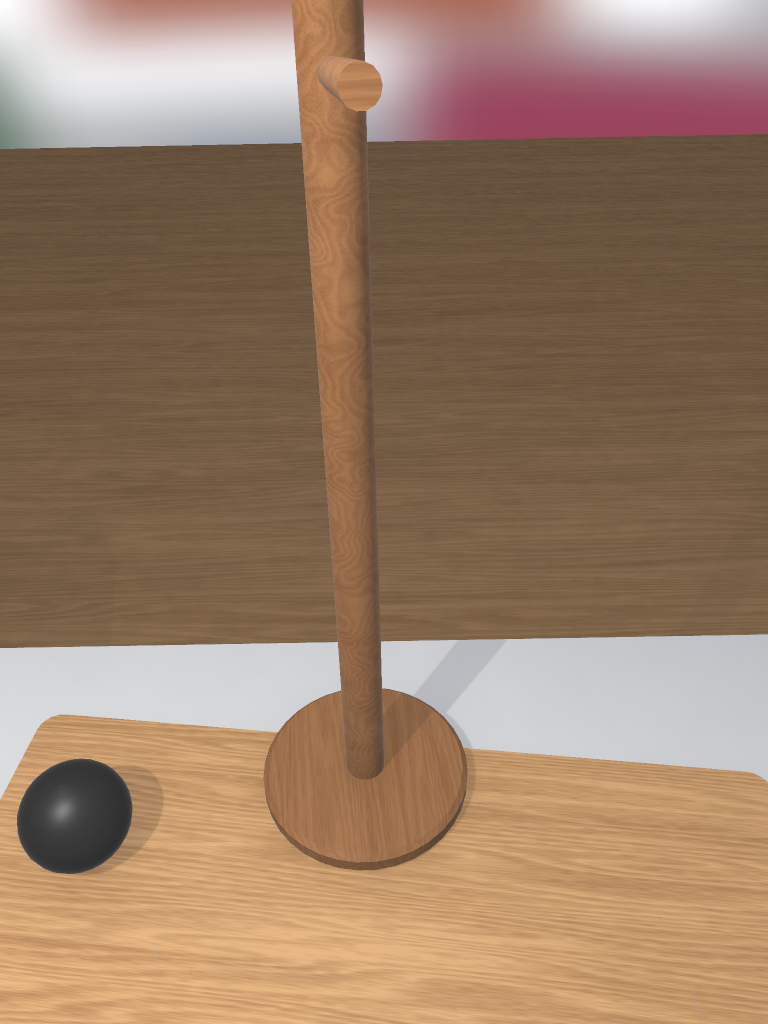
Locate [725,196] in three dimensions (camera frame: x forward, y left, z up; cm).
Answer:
(366.2, -146.7, 135.5)

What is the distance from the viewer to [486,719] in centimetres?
52.8

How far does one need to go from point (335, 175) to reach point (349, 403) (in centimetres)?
8.5

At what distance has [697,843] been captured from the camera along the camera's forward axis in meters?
0.458

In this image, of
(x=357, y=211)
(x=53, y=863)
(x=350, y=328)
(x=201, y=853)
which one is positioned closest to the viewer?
(x=357, y=211)

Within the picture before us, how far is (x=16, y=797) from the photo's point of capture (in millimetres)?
487

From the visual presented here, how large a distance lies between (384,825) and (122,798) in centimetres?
13.7

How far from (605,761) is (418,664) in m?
0.133

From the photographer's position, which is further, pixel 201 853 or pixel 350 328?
pixel 201 853

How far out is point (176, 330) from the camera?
274.3 cm

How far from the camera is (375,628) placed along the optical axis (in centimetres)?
40.7

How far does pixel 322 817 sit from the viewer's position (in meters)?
0.458

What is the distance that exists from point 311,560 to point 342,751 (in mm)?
1373

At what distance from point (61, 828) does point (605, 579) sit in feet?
4.962

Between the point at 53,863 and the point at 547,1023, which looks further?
the point at 53,863

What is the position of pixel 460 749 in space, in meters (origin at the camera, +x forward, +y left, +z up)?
(0.492, -0.044, -0.137)

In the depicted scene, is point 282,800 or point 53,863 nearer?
point 53,863

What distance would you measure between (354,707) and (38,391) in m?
2.283

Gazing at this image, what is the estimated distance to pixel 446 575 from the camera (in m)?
1.813

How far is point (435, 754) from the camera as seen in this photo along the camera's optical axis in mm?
489

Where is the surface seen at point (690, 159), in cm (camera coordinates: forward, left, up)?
(408.3, -146.8, 168.8)

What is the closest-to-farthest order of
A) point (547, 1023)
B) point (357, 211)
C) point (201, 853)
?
point (357, 211) < point (547, 1023) < point (201, 853)

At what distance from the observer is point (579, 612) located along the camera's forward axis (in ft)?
5.644
